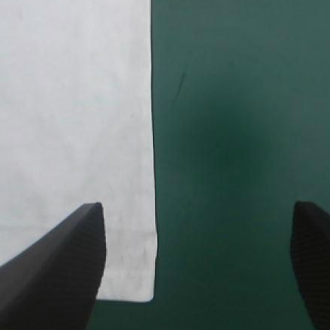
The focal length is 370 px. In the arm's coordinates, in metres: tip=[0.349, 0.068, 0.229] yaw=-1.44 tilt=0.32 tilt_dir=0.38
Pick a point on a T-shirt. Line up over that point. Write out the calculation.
T-shirt: pixel (48, 118)
Where the gripper would land: (209, 164)
Error right in the image ≈ -0.118 m
Error up in the image ≈ 0.031 m
Image right, in the arm's axes = (cos(yaw), sin(yaw)) = (cos(-1.44), sin(-1.44)) = (0.130, -0.991)
Image up, in the arm's axes = (-sin(yaw), cos(yaw)) = (0.991, 0.130)
Move = error right × image right + error up × image up = -0.118 × (0.130, -0.991) + 0.031 × (0.991, 0.130) = (0.015, 0.121) m
New position = tip + move = (0.349, 0.068) + (0.015, 0.121) = (0.364, 0.189) m
Distance to move = √(0.015² + 0.121²) = 0.122 m
Already lined up (within 0.02 m)? 0.122 ≥ 0.02, so no
